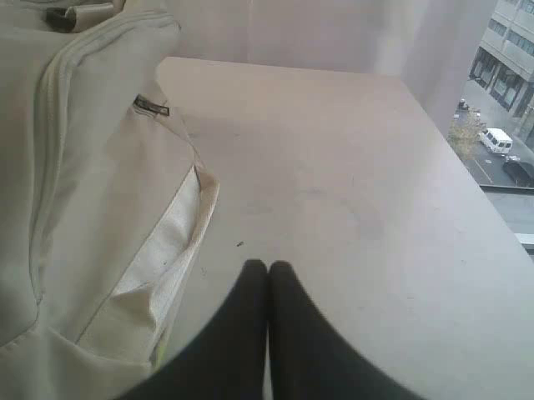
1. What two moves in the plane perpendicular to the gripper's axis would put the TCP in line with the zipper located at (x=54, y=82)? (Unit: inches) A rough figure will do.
Left 3in, up 2in
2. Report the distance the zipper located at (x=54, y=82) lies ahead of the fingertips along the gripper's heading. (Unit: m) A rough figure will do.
0.07m
